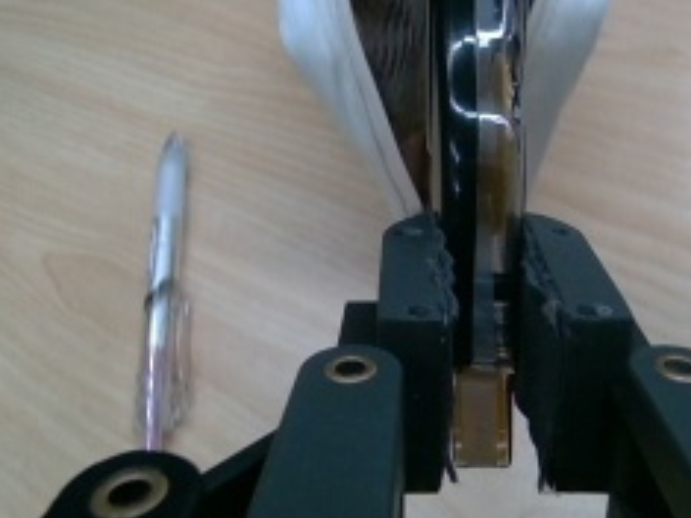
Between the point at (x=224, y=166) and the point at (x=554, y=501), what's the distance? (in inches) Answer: 7.4
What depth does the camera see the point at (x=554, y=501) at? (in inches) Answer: 6.9
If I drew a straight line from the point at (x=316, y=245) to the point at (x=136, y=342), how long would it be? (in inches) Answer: 2.8
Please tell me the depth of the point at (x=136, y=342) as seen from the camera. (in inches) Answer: 9.3
